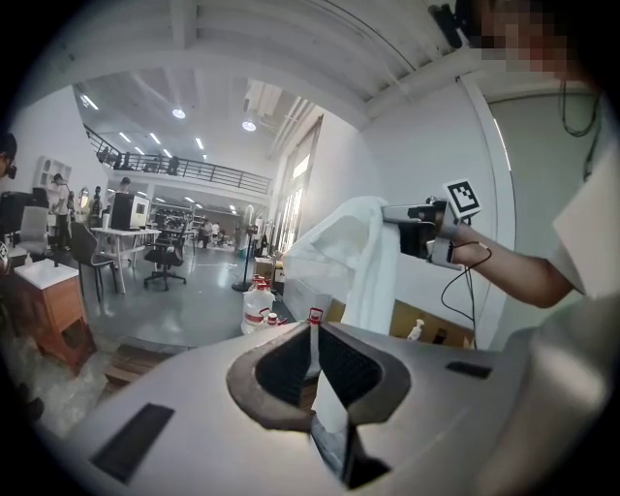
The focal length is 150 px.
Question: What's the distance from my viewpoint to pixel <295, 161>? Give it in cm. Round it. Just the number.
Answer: 493

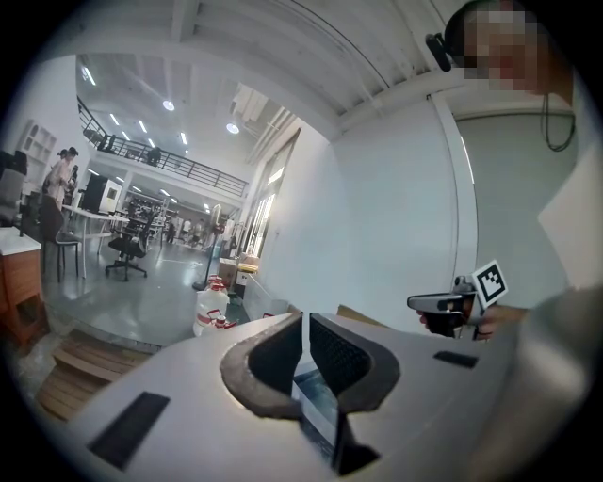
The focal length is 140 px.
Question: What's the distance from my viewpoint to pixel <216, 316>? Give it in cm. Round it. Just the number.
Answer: 84

